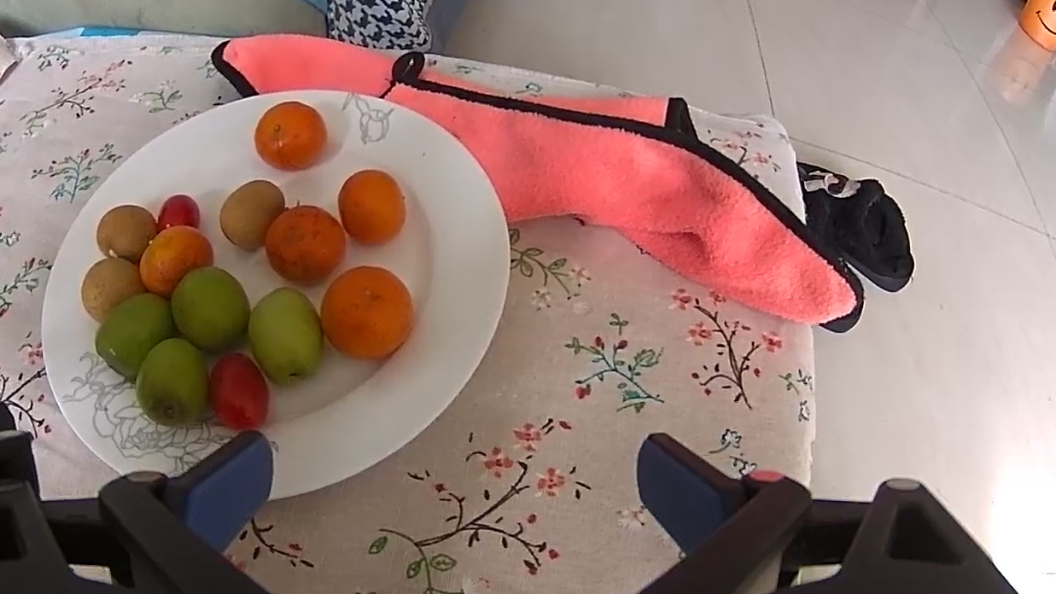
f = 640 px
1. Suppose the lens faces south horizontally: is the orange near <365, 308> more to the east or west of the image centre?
east
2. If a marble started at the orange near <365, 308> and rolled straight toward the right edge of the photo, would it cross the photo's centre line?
yes
